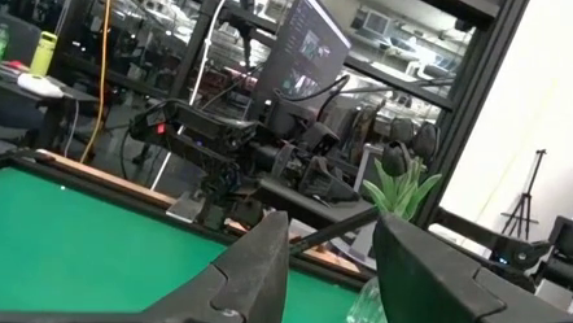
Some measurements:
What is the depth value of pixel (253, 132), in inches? 29.4 inches
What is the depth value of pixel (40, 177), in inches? 29.7 inches
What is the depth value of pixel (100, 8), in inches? 136.0 inches
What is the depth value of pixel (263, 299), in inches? 2.8 inches
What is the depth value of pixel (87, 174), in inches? 33.4 inches
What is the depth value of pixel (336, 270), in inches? 34.0 inches
